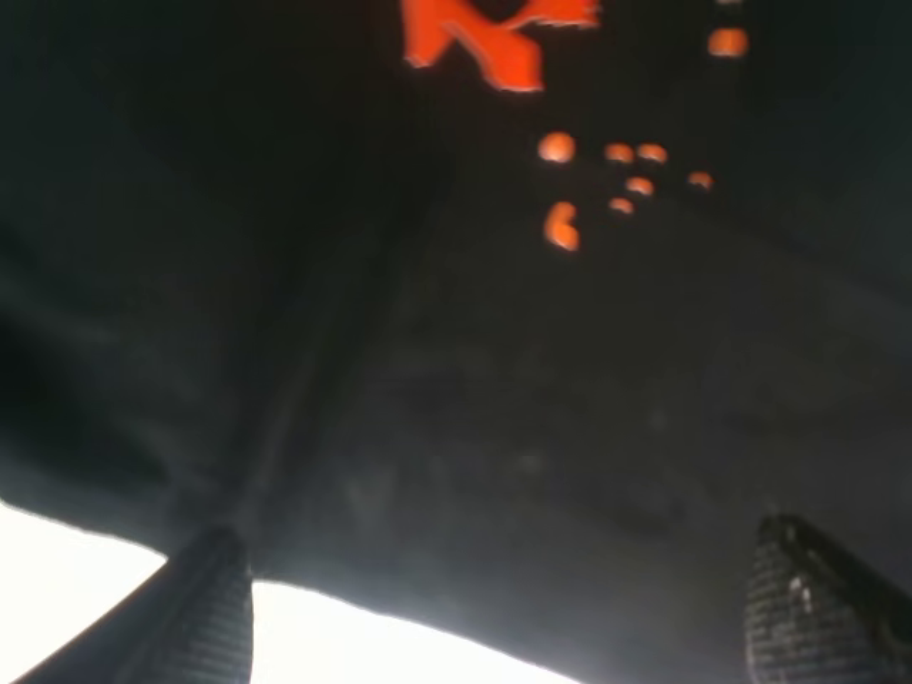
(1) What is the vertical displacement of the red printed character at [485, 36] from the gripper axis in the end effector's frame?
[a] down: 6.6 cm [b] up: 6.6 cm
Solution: [b] up: 6.6 cm
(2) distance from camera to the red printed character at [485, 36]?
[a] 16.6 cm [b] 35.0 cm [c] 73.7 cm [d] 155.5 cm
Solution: [a] 16.6 cm
